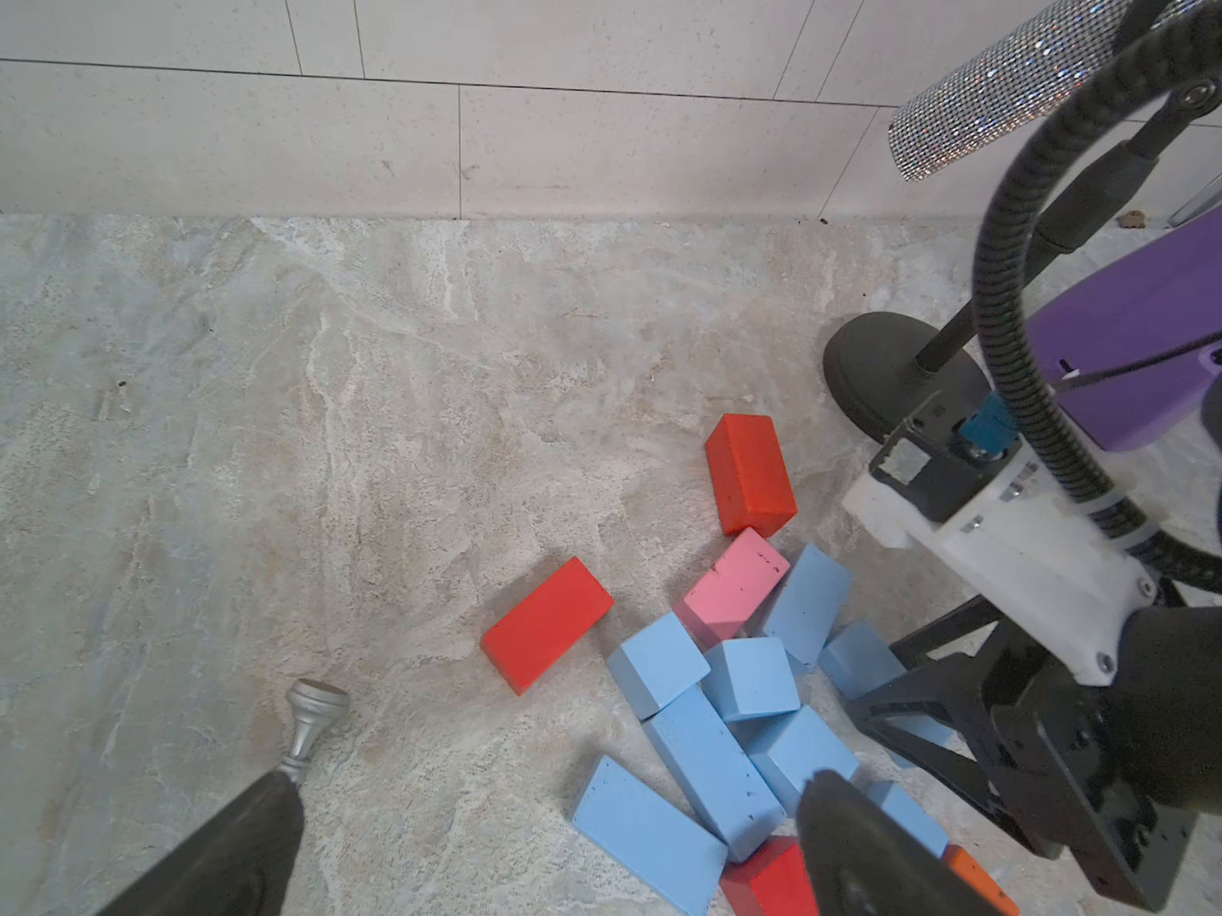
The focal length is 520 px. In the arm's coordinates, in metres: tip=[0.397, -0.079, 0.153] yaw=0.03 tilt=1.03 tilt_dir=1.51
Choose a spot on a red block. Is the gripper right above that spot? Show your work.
Red block: pixel (534, 636)
Spot straight below the gripper: (502, 815)
Error right in the image: about 0.010 m
Error up in the image: about 0.063 m
Image right, in the arm's axes = (cos(yaw), sin(yaw)) = (cos(0.03), sin(0.03)) = (1.000, 0.030)
Image up, in the arm's axes = (-sin(yaw), cos(yaw)) = (-0.030, 1.000)
Move = error right * image right + error up * image up = 0.010 * (1.000, 0.030) + 0.063 * (-0.030, 1.000) = (0.008, 0.063) m
New position = tip + move = (0.397, -0.079) + (0.008, 0.063) = (0.405, -0.016) m
Length of the move = sqrt(0.008^2 + 0.063^2) = 0.064 m
Lined up (within 0.02 m)? 0.064 >= 0.02, so no
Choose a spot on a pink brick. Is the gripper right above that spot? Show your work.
Pink brick: pixel (732, 590)
Spot straight below the gripper: (502, 815)
Error right in the image: about 0.107 m
Error up in the image: about 0.087 m
Image right, in the arm's axes = (cos(yaw), sin(yaw)) = (cos(0.03), sin(0.03)) = (1.000, 0.030)
Image up, in the arm's axes = (-sin(yaw), cos(yaw)) = (-0.030, 1.000)
Move = error right * image right + error up * image up = 0.107 * (1.000, 0.030) + 0.087 * (-0.030, 1.000) = (0.104, 0.090) m
New position = tip + move = (0.397, -0.079) + (0.104, 0.090) = (0.501, 0.011) m
Length of the move = sqrt(0.104^2 + 0.090^2) = 0.138 m
Lined up (within 0.02 m)? 0.138 >= 0.02, so no
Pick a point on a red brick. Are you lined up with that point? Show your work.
Red brick: pixel (768, 889)
Spot straight below the gripper: (502, 815)
Error right in the image: about 0.095 m
Error up in the image: about -0.024 m
Image right, in the arm's axes = (cos(yaw), sin(yaw)) = (cos(0.03), sin(0.03)) = (1.000, 0.030)
Image up, in the arm's axes = (-sin(yaw), cos(yaw)) = (-0.030, 1.000)
Move = error right * image right + error up * image up = 0.095 * (1.000, 0.030) + (-0.024) * (-0.030, 1.000) = (0.096, -0.021) m
New position = tip + move = (0.397, -0.079) + (0.096, -0.021) = (0.493, -0.100) m
Length of the move = sqrt(0.096^2 + (-0.021)^2) = 0.098 m
Lined up (within 0.02 m)? 0.098 >= 0.02, so no
